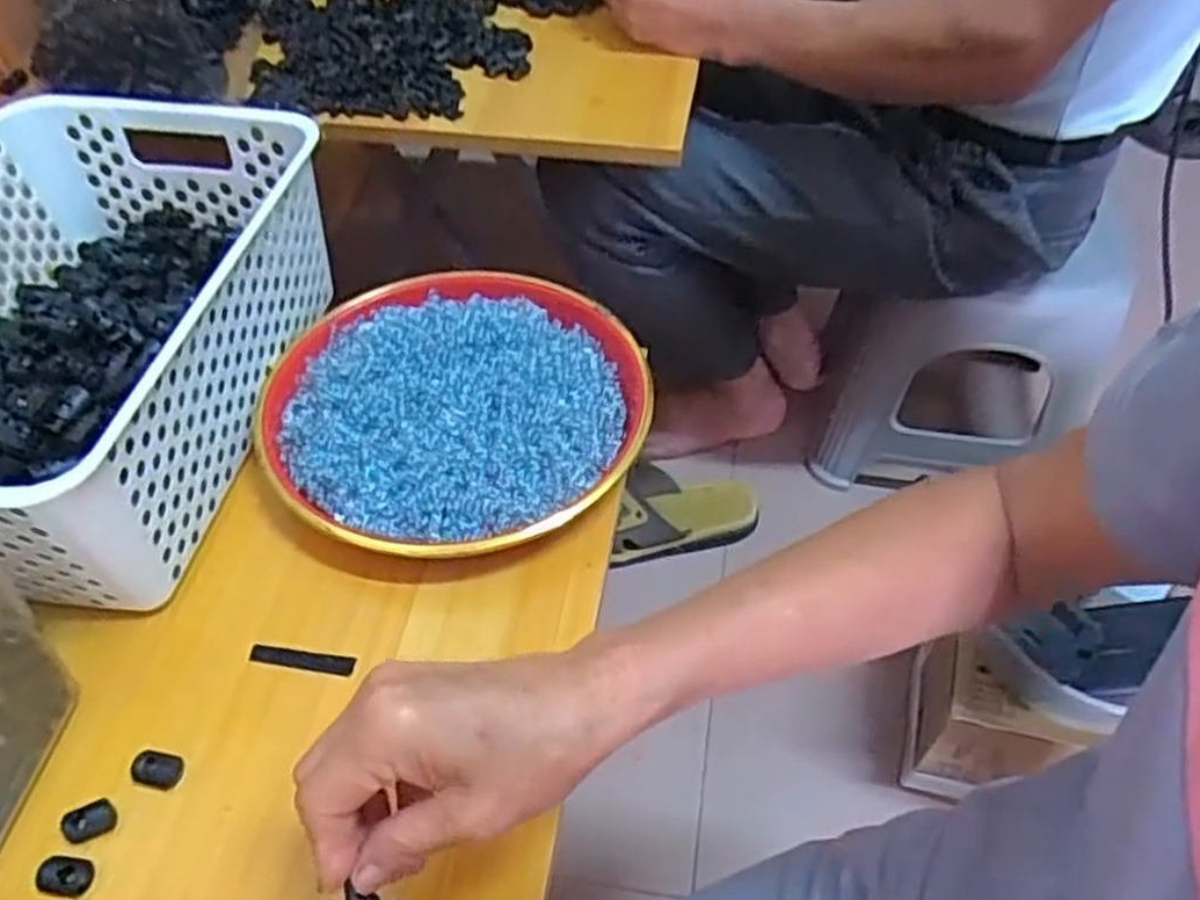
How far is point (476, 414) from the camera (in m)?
0.490
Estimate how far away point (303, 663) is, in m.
0.432
